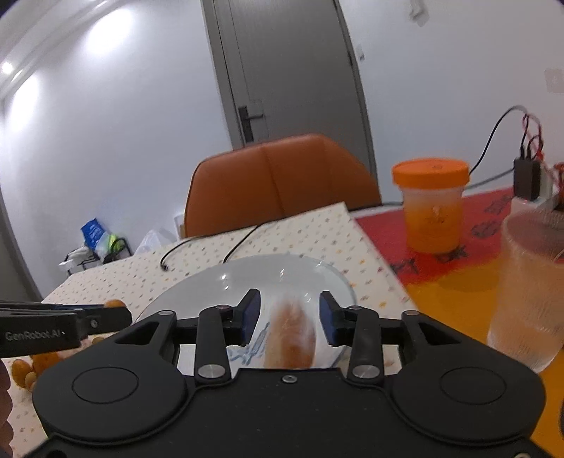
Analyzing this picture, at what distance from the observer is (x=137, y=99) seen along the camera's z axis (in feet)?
4.517

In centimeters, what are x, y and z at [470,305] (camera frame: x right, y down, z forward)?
(16.7, 6.7, 19.6)

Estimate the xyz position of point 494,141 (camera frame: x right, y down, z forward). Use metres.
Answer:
(0.593, -0.266, 0.558)

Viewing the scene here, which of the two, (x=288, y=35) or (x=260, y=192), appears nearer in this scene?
(x=260, y=192)

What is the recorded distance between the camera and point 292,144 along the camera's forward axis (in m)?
0.652

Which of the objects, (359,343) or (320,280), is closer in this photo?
(359,343)

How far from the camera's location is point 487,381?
4.2 cm

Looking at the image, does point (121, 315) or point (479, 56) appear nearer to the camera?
point (121, 315)

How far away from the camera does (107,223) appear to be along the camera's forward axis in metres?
1.651

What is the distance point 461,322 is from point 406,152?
1.174 m

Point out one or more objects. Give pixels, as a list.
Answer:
- netted fruit [291,338]

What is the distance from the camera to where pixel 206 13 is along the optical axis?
119.9 centimetres

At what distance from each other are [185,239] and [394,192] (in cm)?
126.6

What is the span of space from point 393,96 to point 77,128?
2138mm

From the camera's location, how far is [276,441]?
0.120 ft

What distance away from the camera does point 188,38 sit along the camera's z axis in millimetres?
1260

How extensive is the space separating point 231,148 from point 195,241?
1201 mm

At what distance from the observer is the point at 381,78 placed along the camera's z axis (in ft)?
3.752
